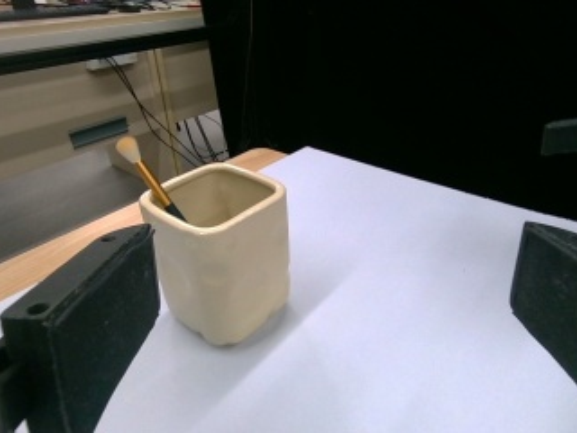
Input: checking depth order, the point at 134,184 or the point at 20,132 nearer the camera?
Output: That would be the point at 20,132.
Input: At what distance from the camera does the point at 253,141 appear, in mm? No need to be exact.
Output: About 1469 millimetres.
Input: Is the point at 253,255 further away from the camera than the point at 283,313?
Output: No.
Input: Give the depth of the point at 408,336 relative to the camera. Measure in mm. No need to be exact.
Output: The depth is 294 millimetres.
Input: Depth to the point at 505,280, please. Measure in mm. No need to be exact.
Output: 341 millimetres or so.
